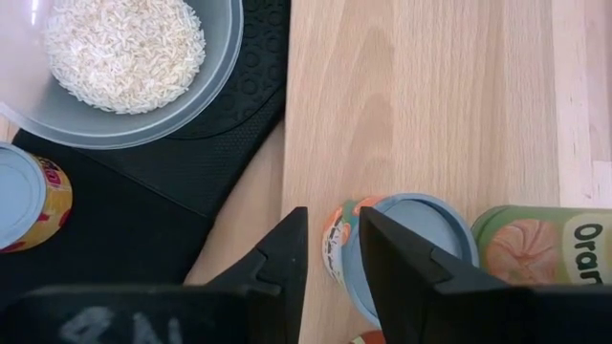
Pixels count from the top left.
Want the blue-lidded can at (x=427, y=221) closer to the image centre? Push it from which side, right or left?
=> right
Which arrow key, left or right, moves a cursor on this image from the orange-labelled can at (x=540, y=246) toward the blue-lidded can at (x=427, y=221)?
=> left
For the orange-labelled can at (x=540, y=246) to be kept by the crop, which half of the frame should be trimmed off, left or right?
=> left
